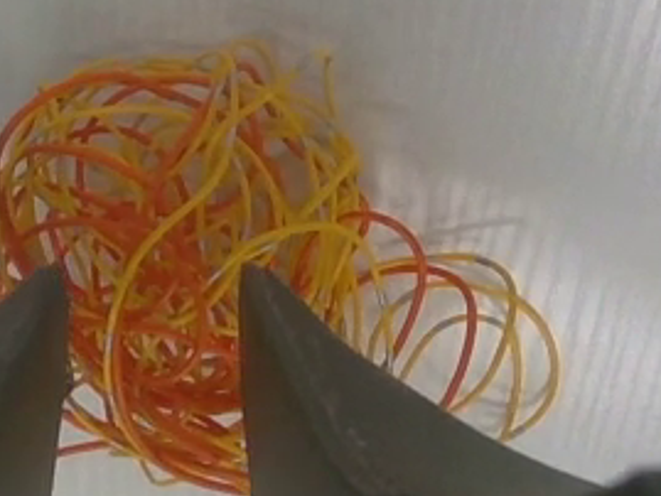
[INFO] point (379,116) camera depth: 21.6cm.
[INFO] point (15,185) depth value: 21.7cm.
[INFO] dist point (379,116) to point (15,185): 8.5cm.
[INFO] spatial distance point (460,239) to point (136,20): 9.0cm.
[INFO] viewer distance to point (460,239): 22.2cm.
